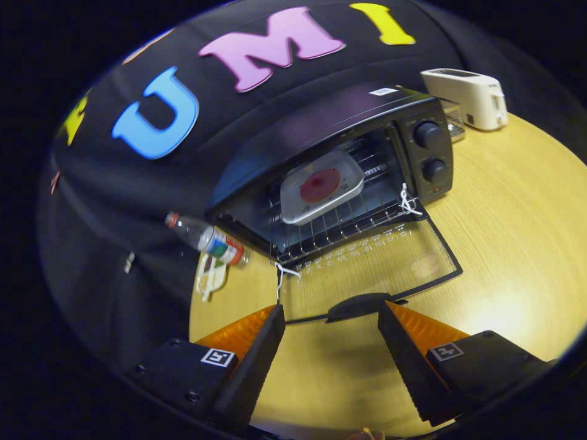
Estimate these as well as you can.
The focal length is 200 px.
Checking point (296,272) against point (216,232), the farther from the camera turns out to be point (216,232).
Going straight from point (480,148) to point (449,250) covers 286 mm.
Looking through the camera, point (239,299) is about 389 mm away.
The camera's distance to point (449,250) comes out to 208 mm.
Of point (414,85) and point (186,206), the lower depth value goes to point (414,85).
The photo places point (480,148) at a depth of 241 mm.
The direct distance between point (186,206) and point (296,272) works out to 624 mm.
